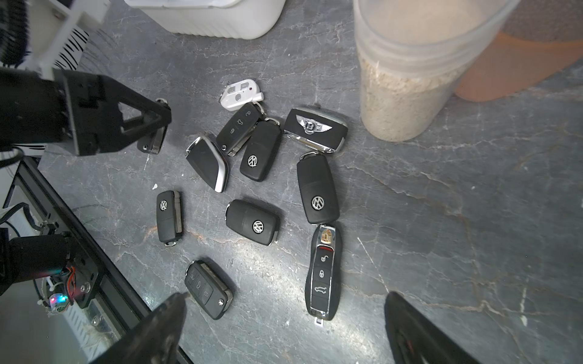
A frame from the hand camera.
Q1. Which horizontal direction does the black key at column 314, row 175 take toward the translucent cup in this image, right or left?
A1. right

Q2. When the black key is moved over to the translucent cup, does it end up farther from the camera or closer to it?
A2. closer

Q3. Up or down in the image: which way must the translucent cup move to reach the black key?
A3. down

